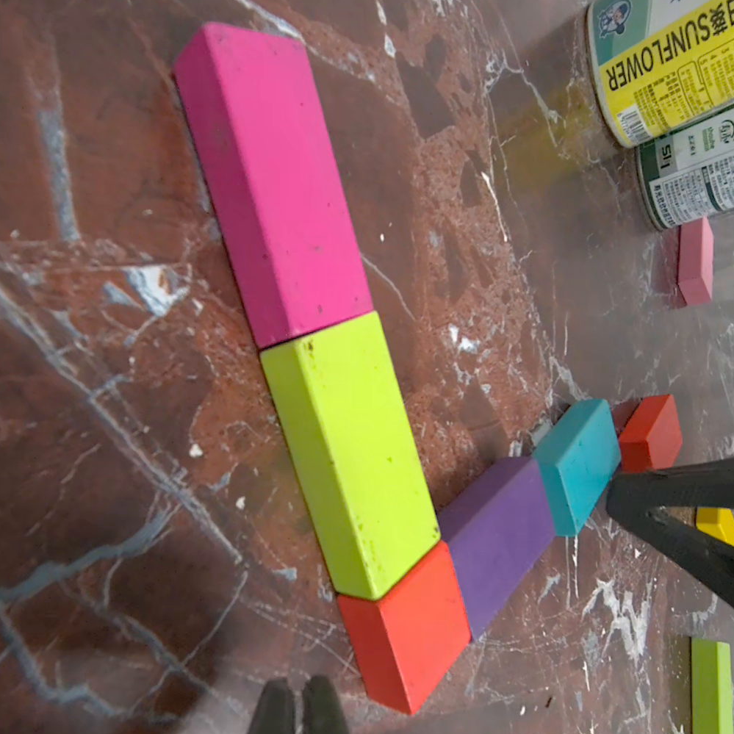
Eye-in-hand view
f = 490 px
Looking at the picture, what's the actual width of the magenta block at pixel x=252, y=106? No need to be exact. Tell me briefly.

Something like 3 cm.

Which one is closer up, the purple block at pixel x=497, y=522 or the red corner block at pixel x=408, y=632? Tell me briefly.

the red corner block

Please give distance of the magenta block at pixel x=252, y=106 from the purple block at pixel x=497, y=522. No need to be exact. Tell me briefly.

Best guess: 12 cm.

